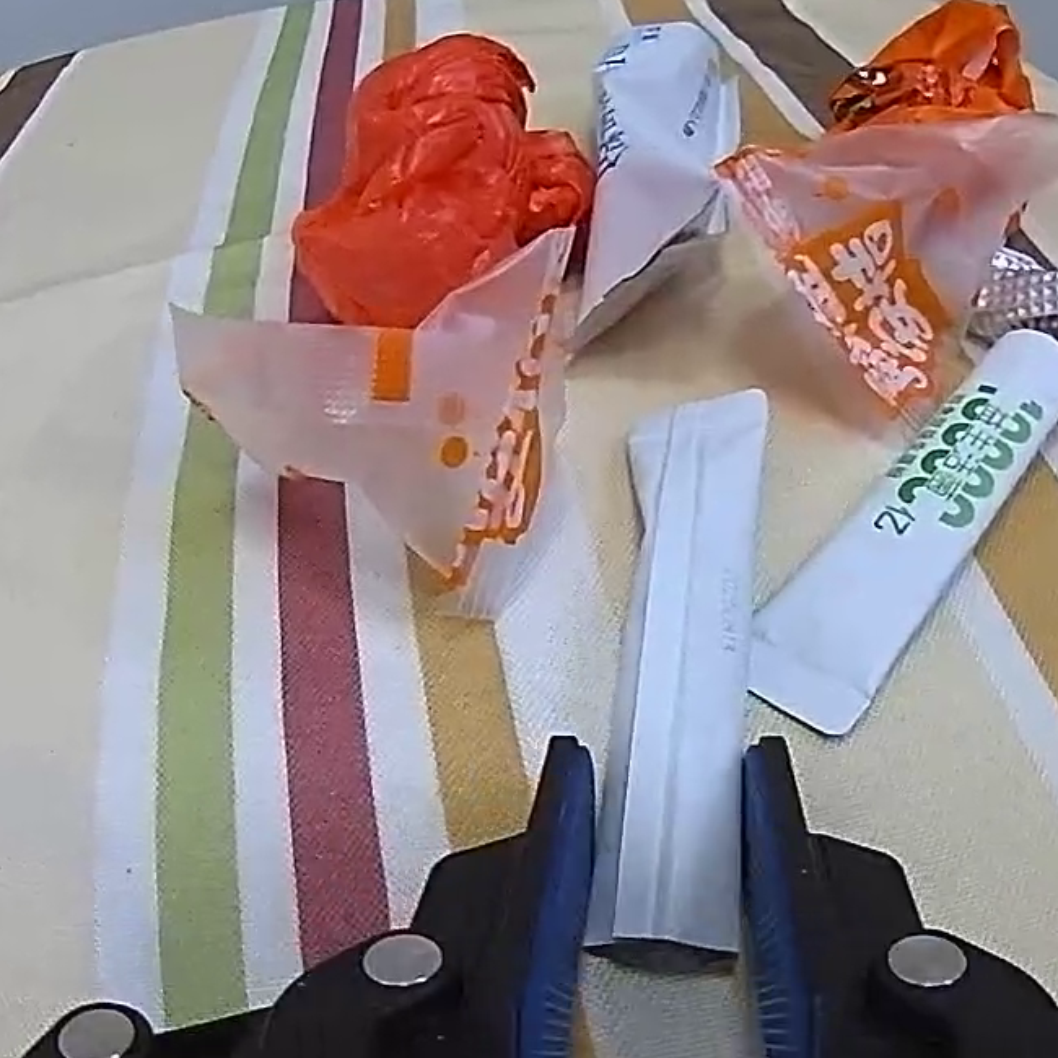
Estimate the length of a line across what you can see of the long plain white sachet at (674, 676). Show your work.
Actual size: about 1.7 cm
Endpoints: (619, 673), (747, 680)
Apparent size = sqrt((747 - 619)^2 + (680 - 673)^2) = 128 px
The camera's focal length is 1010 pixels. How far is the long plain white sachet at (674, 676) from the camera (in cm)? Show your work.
Depth = focal length * actual size / apparent size = 1010 * 1.7 / 128 = 13.4 cm
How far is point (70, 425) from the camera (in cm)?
17.5
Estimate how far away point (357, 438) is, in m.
0.127
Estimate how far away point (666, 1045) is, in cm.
10.6
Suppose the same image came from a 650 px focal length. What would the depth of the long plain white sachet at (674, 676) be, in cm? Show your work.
Depth = focal length * actual size / apparent size = 650 * 1.7 / 128 = 8.6 cm
